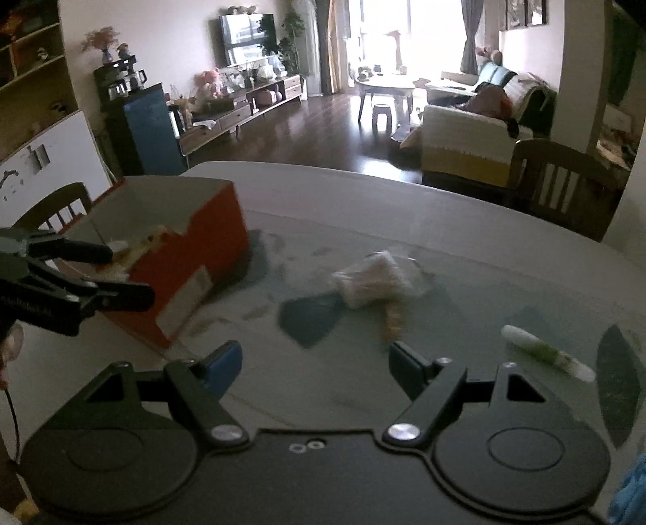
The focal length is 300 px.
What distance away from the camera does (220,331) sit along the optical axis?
34.1 cm

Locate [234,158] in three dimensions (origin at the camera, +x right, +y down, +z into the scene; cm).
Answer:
(-77.3, -110.0, 256.7)

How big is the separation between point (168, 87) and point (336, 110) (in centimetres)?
218.0

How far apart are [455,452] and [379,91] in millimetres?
3489

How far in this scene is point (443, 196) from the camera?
0.51 metres

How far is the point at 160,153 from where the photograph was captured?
2.09 metres

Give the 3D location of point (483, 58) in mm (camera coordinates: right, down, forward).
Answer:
(2311, -3058, 2897)

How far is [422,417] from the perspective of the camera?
0.06m

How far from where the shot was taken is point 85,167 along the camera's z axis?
4.950 ft

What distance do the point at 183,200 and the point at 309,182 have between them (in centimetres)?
24.9

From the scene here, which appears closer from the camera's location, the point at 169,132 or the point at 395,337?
the point at 395,337

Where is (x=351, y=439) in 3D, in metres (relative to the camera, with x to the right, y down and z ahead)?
(0.007, 0.034, 0.056)

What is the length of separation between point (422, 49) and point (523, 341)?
4743mm

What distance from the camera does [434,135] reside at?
5.200 feet

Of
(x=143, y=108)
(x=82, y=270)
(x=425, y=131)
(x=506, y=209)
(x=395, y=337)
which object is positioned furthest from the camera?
(x=143, y=108)

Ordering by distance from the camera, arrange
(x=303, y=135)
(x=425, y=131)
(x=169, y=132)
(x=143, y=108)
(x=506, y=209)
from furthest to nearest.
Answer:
(x=303, y=135)
(x=169, y=132)
(x=143, y=108)
(x=425, y=131)
(x=506, y=209)

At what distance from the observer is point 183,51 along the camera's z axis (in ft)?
7.18

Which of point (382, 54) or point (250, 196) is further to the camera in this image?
point (382, 54)

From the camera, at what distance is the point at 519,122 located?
1.37 metres

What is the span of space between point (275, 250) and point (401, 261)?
185 millimetres

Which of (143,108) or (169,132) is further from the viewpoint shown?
(169,132)

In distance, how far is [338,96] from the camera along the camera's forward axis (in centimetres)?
415.2

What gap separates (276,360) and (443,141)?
176.1 cm
